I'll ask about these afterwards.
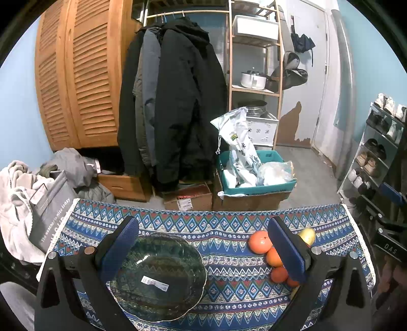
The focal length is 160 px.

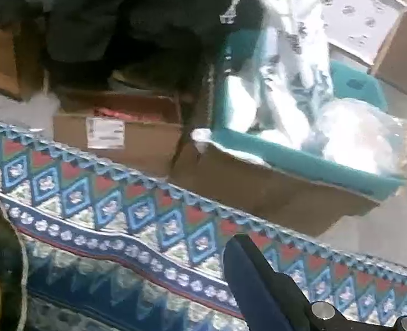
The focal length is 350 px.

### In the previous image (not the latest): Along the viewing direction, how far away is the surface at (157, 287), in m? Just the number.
0.300

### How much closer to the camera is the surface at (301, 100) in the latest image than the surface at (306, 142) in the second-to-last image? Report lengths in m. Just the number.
1.146

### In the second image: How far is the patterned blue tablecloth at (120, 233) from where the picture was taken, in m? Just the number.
0.297

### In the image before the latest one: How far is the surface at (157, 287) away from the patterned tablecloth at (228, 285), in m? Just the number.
0.177

